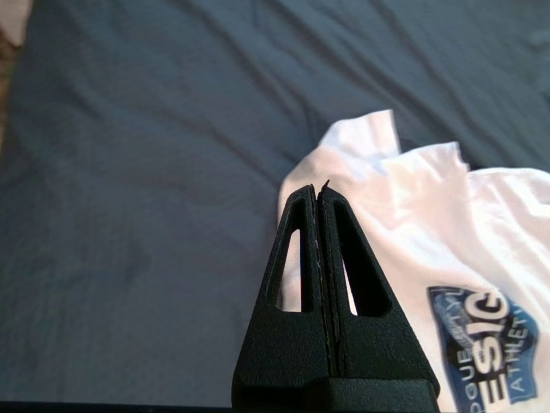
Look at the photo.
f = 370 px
[INFO] pixel 322,159 z-depth: 32.2 cm
[INFO] pixel 132,28 z-depth: 33.1 cm
[INFO] pixel 174,93 z-depth: 33.1 cm
[INFO] pixel 203,55 z-depth: 35.1 cm
[INFO] pixel 200,200 z-depth: 31.1 cm
[INFO] pixel 194,74 z-depth: 34.3 cm
